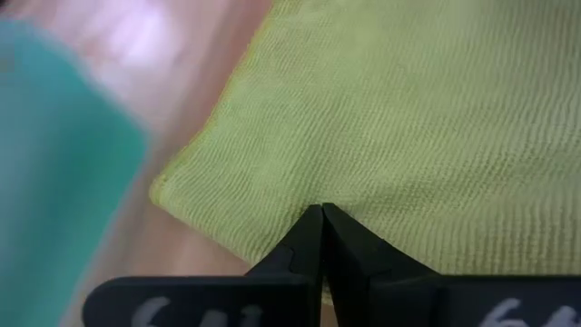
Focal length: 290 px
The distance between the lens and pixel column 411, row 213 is 10.3 centimeters.
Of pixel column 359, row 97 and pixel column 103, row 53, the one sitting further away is pixel column 103, row 53.
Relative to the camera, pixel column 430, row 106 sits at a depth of 11.3 centimeters.
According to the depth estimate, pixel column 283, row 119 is 13.2 centimeters from the camera.
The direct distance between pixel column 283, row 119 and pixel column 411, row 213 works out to 6.6 centimeters.
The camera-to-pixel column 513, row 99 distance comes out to 10.3 centimeters.
